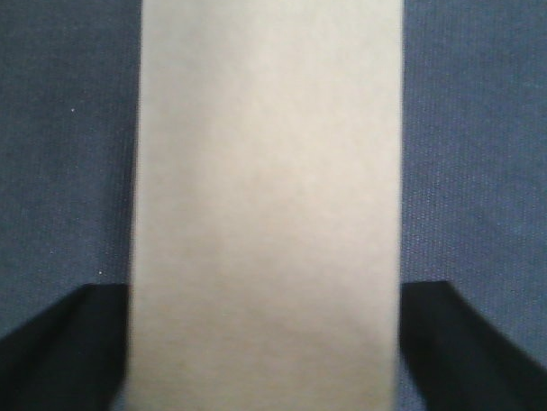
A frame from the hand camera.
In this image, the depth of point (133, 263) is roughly 3.2 inches.
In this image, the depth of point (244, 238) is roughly 3.3 inches.
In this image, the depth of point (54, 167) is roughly 9.5 inches.
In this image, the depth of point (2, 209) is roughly 9.4 inches.
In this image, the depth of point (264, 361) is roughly 3.2 inches.
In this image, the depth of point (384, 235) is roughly 3.4 inches.
